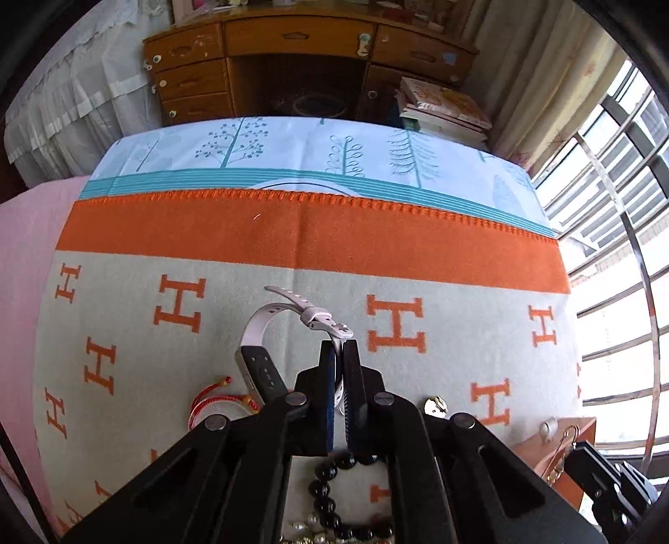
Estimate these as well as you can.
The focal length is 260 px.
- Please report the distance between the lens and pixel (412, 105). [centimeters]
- 53.2 cm.
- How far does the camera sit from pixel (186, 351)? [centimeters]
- 16.8 cm.
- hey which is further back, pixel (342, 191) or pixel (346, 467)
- Pixel (342, 191).
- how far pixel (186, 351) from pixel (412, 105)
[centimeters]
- 70.7 cm.
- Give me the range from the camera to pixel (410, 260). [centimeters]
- 21.3 cm.
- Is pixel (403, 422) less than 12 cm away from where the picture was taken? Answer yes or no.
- Yes.
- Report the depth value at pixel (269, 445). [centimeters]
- 5.4 cm.
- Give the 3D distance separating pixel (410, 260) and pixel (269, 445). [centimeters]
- 18.9 cm.
